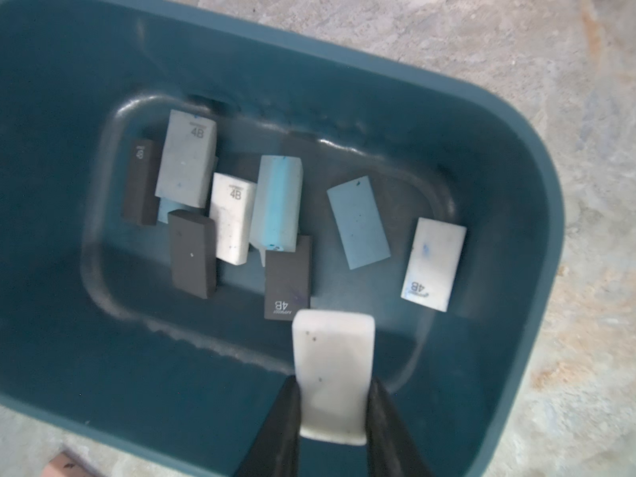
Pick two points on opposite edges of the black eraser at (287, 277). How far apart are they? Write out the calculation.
True size ≈ 2.5 cm
Edges: (264, 277), (310, 278)
Size in pixels = √((310 - 264)² + (278 - 277)²) = 46 px
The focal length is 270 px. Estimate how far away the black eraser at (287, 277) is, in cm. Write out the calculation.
Distance = focal length × true size / size in pixels = 270 × 2.5 / 46 = 14.7 cm
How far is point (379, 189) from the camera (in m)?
0.156
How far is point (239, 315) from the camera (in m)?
0.169
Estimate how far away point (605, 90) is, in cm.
14.8
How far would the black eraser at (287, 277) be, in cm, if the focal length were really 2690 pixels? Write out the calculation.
Distance = focal length × true size / size in pixels = 2690 × 2.5 / 46 = 146.2 cm
